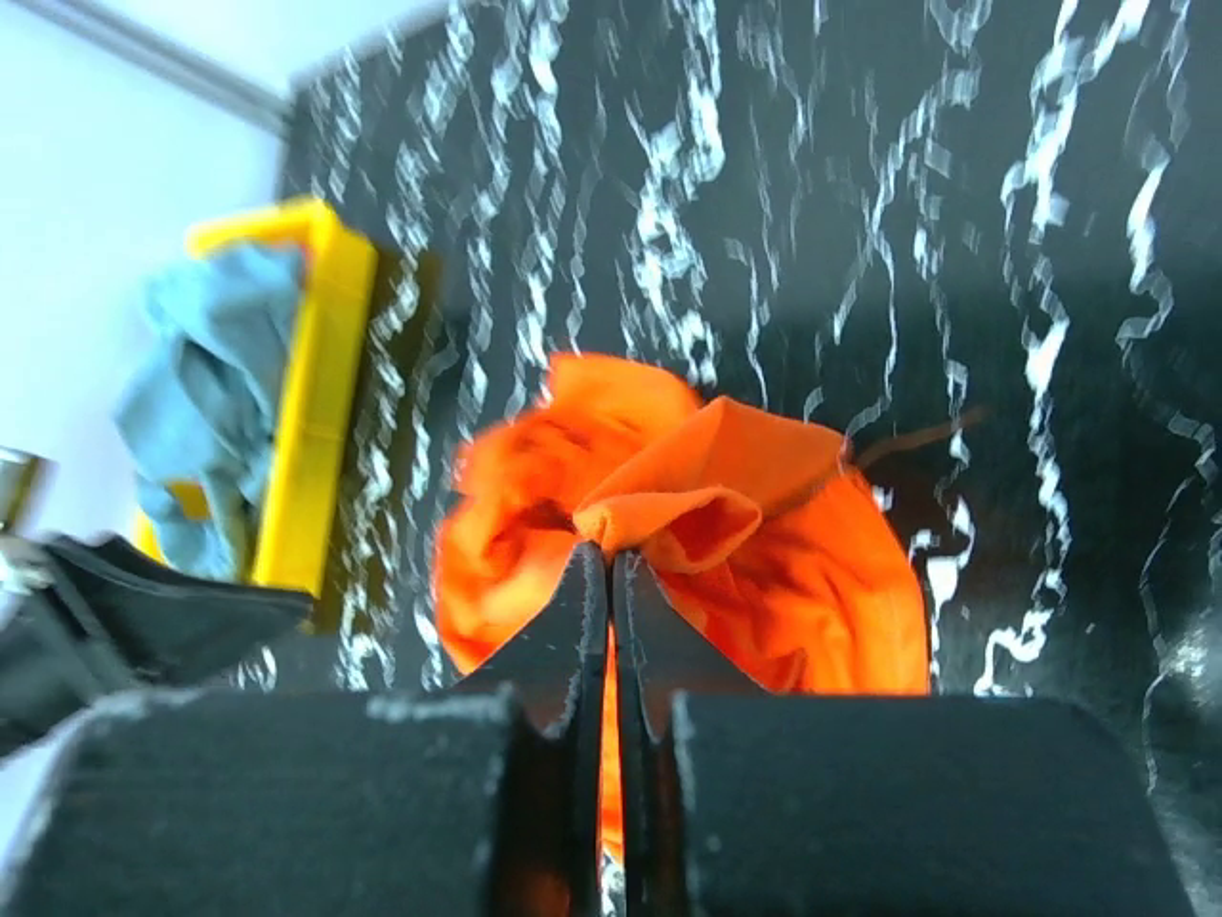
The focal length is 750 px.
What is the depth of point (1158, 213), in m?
0.317
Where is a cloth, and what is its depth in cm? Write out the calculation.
Location: (197, 411)
Opposite edges: (126, 391), (275, 417)
Apparent size = √((275 - 126)² + (417 - 391)²) = 151 px
Actual size ≈ 11.7 cm
Distance = focal length · actual size / apparent size = 750 · 11.7 / 151 = 58.1 cm
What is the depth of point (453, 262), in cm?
59.5
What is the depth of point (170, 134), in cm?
74.6
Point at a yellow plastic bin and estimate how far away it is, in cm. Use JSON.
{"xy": [340, 258], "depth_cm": 62.4}
